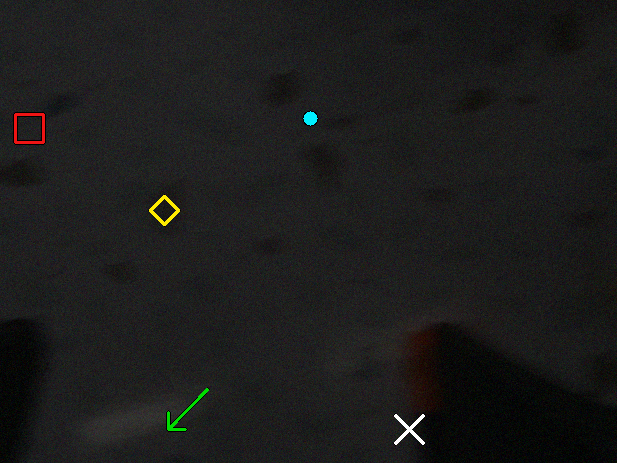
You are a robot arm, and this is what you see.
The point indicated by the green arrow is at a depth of 272 mm.
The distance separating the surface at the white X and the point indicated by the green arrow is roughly 98 mm.
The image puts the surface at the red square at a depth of 315 mm.
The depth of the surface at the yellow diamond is 302 mm.
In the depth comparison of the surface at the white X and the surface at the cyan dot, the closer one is the surface at the white X.
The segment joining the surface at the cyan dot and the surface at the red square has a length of 136 mm.
